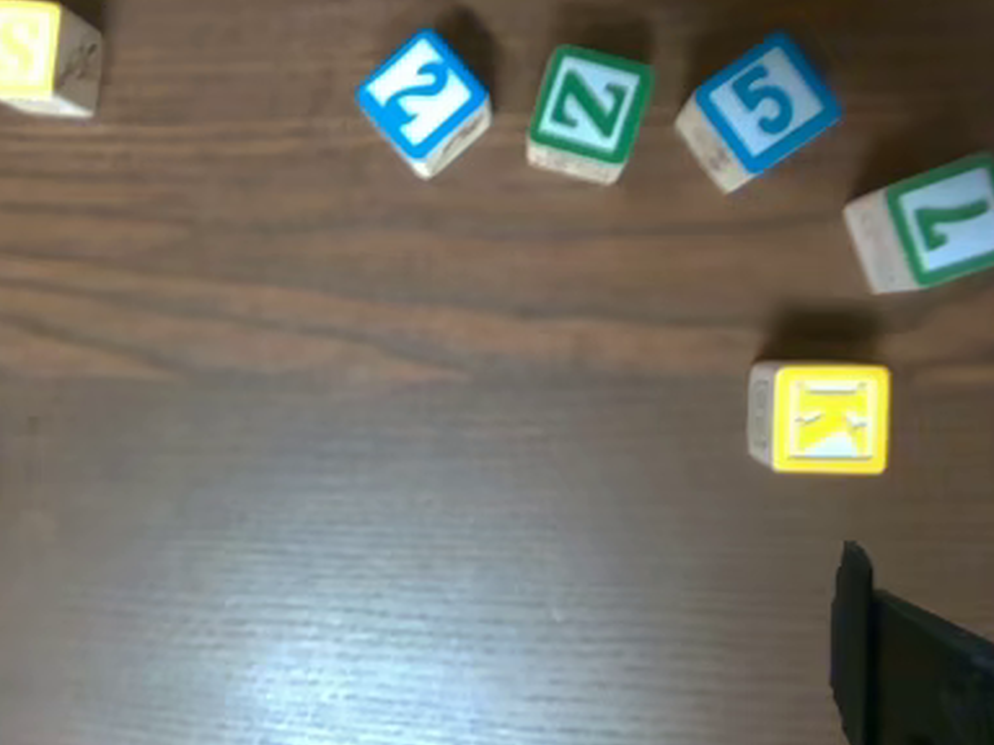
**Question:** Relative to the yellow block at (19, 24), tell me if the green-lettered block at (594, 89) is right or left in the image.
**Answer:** Right

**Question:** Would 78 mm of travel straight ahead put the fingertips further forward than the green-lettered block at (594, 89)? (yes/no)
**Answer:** No

